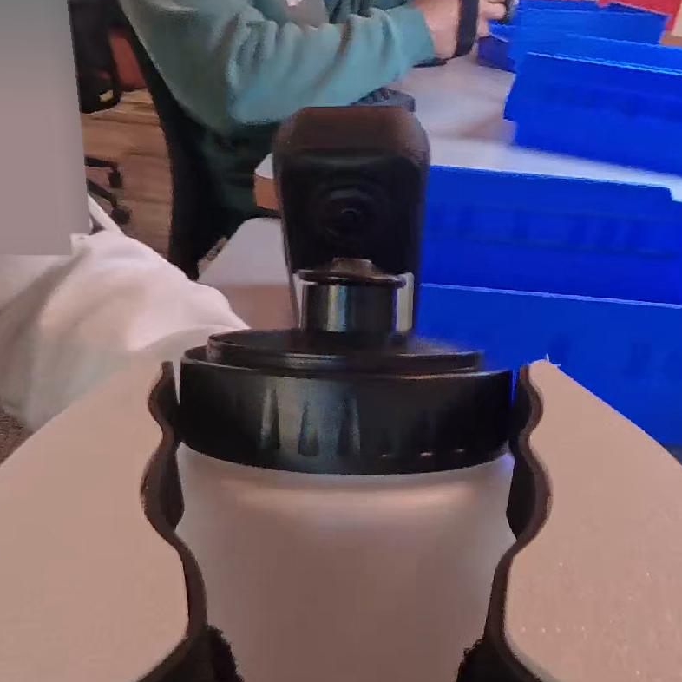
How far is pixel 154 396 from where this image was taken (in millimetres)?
115

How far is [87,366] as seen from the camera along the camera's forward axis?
368mm

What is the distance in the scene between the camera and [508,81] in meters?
1.239

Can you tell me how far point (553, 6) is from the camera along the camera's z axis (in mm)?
1350

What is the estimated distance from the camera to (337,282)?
139mm

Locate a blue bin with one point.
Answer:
(613, 295)

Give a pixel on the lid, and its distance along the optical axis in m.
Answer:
(333, 412), 0.115 m

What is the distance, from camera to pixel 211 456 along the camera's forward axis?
0.123 metres
